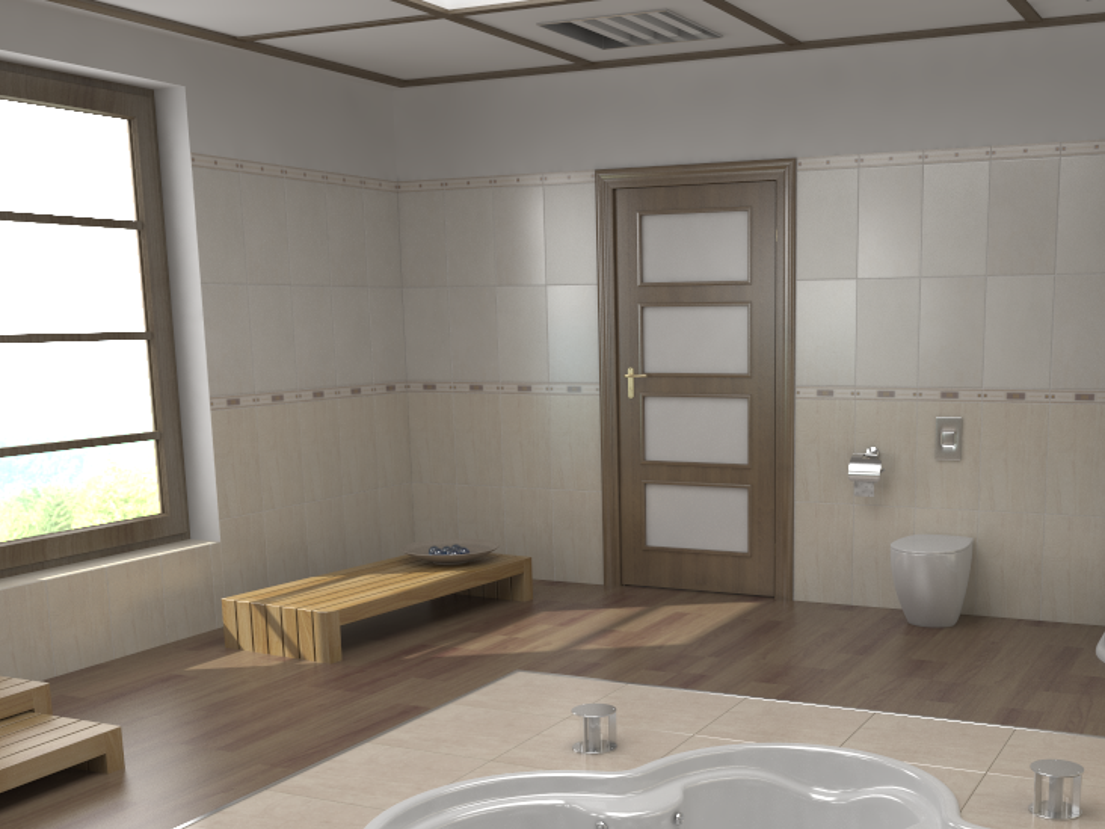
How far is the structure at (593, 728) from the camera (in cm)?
445.8
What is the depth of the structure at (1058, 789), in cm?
385.1
